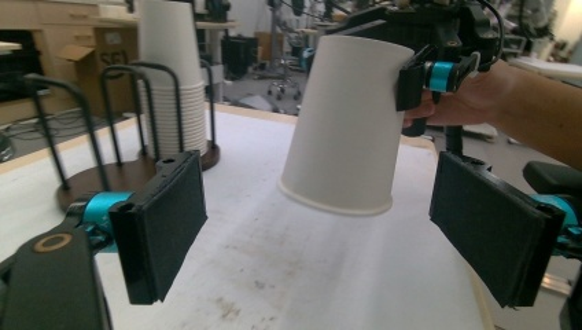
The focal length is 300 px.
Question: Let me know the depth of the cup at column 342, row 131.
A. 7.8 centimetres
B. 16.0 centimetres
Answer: B

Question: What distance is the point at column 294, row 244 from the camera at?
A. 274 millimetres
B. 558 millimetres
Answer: A

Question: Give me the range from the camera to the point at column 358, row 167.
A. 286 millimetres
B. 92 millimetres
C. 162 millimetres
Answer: C

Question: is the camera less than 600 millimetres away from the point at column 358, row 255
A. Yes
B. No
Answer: A

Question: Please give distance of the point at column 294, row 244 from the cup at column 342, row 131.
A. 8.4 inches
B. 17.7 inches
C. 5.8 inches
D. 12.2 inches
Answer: C

